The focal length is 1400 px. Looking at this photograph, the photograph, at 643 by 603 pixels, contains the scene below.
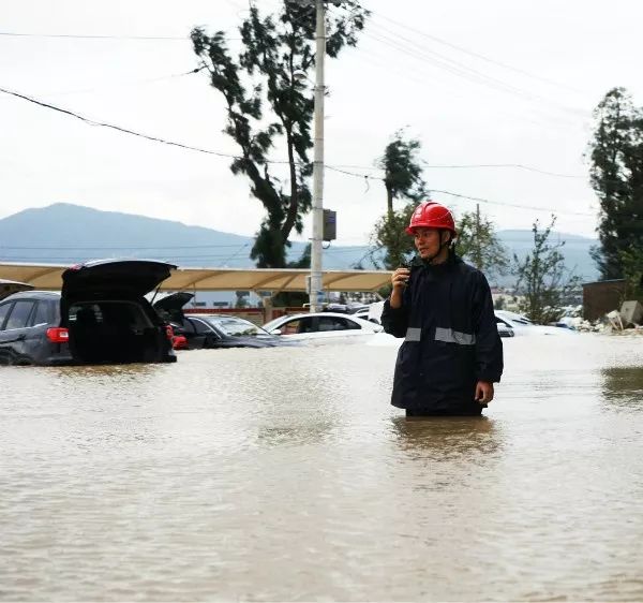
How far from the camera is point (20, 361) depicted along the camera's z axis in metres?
18.1

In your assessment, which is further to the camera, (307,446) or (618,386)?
(618,386)

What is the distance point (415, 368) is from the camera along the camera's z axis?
9.48 meters

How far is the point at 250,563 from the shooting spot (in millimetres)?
5152

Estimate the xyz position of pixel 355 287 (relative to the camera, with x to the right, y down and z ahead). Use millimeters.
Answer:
(1350, -579, 56094)

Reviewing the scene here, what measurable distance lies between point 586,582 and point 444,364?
4.52 meters

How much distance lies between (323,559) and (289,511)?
1.11 metres

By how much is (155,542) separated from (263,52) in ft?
180

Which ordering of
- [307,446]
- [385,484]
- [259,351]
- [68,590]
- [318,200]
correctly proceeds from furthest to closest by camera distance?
[318,200] → [259,351] → [307,446] → [385,484] → [68,590]

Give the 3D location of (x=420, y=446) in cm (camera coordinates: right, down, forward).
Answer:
(62, 91, 880)

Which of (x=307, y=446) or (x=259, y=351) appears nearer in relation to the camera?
(x=307, y=446)

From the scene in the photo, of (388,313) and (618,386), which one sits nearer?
(388,313)

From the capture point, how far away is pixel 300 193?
196 ft

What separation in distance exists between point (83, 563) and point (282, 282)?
1748 inches

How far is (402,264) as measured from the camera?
9.45 m

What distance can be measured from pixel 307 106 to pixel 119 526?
5364 centimetres

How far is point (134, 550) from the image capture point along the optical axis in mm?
5395

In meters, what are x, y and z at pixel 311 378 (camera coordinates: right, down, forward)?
(-0.13, 0.94, 17.23)

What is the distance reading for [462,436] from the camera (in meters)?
9.25

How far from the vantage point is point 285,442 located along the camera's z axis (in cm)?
930

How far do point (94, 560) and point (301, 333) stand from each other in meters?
25.0

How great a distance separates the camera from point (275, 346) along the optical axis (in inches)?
1057

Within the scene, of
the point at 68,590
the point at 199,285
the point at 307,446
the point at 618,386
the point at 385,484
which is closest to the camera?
the point at 68,590
